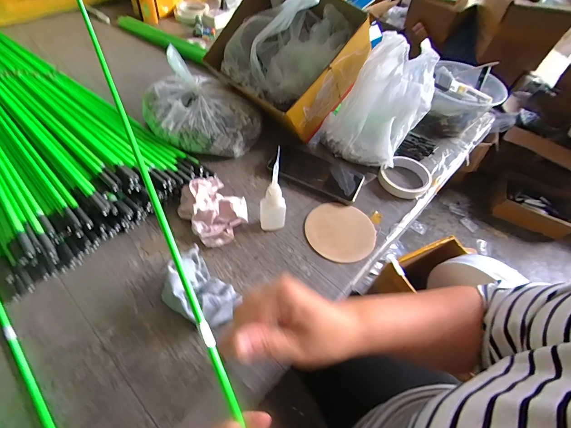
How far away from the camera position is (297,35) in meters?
0.513

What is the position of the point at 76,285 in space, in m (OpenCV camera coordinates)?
(-0.261, 0.089, 0.359)

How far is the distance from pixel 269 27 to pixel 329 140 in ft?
0.690

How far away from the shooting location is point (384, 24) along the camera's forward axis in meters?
1.532

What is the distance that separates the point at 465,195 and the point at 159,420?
57.49 inches

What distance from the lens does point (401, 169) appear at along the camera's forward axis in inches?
20.55

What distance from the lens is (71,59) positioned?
2.172 feet

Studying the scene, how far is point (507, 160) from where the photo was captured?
1218 mm

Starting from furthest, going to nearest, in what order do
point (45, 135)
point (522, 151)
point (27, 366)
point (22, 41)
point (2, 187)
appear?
point (522, 151) → point (22, 41) → point (45, 135) → point (2, 187) → point (27, 366)

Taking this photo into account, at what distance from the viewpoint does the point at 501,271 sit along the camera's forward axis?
732 mm

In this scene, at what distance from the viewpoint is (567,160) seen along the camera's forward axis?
1.103 m

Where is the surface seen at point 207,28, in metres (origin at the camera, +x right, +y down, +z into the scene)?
(-0.216, -0.511, 0.793)

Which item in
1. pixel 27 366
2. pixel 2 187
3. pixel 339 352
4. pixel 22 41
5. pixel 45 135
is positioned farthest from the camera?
pixel 22 41

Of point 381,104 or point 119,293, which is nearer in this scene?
point 119,293

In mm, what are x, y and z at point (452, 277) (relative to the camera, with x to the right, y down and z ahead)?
(490, 186, 845)

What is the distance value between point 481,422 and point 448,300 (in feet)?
0.444

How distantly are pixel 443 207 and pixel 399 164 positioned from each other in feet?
3.294

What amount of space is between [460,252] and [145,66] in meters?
0.994

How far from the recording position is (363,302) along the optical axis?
294 millimetres

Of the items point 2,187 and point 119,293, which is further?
point 2,187

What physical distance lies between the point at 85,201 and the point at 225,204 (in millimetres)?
180

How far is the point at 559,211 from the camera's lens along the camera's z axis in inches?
47.28

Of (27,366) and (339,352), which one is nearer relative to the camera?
(339,352)
